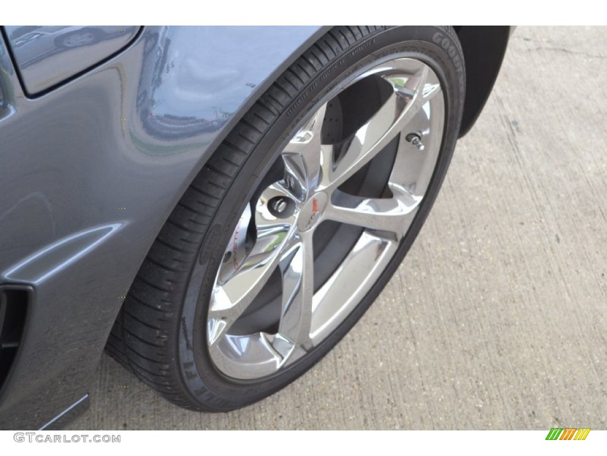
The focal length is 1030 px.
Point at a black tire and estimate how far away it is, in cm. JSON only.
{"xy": [220, 206], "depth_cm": 120.4}
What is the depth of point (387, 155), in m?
1.619
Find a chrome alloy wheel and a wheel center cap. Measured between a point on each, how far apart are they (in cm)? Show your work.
Chrome alloy wheel: pixel (325, 219), depth: about 156.2 cm
Wheel center cap: pixel (312, 211), depth: about 144.4 cm
Gap across the image: about 2.4 cm
Depth gap = 156.2 - 144.4 = 11.8 cm
Distance = sqrt(gap across the image^2 + depth gap^2) = sqrt(2.4^2 + 11.8^2) = 12.0 cm
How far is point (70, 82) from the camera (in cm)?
105.6
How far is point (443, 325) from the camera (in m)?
1.739
